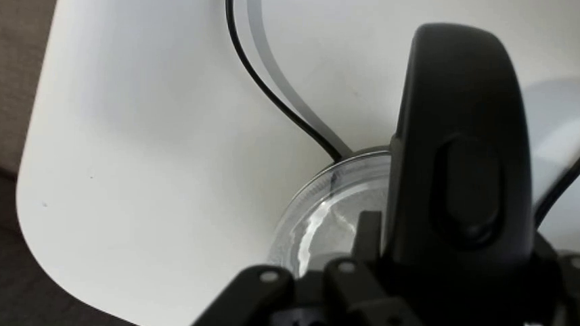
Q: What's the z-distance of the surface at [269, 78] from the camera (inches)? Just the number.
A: 12.8
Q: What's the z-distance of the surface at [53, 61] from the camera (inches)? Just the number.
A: 13.8
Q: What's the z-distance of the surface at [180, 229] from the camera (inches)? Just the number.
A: 14.5
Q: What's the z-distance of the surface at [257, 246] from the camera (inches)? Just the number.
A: 14.2
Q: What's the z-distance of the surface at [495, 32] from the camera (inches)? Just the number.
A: 11.5
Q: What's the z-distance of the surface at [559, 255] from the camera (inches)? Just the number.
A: 4.9
